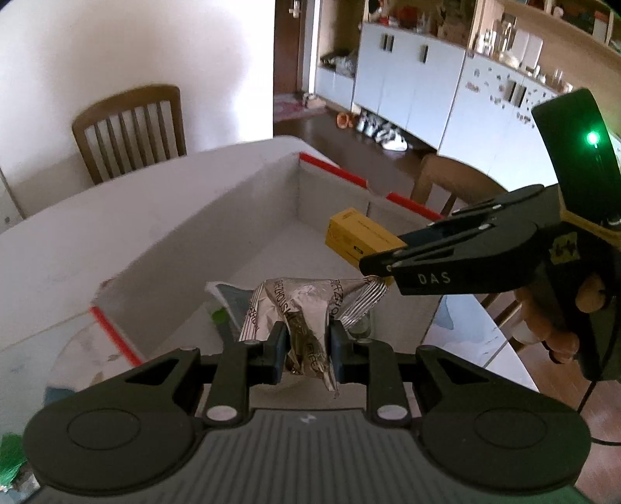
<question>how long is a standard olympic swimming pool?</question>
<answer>50 metres</answer>
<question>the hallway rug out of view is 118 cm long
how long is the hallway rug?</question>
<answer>the hallway rug is 118 cm long.</answer>
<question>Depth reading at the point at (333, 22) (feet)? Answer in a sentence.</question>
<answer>It's 7.3 feet away.</answer>
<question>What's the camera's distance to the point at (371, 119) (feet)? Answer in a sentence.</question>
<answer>I'd estimate 7.4 feet.</answer>
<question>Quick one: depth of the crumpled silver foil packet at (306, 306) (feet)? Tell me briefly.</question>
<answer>0.5 feet or so.</answer>
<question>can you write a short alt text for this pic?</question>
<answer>a robot gripper holds a shiny packet over an open box on a table while a hand-held gripper holds a small yellow box nearby.</answer>
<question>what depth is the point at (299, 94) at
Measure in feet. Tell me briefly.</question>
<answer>Roughly 9.1 feet.</answer>
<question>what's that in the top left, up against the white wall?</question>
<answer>it's a wooden chair with a slatted back.</answer>
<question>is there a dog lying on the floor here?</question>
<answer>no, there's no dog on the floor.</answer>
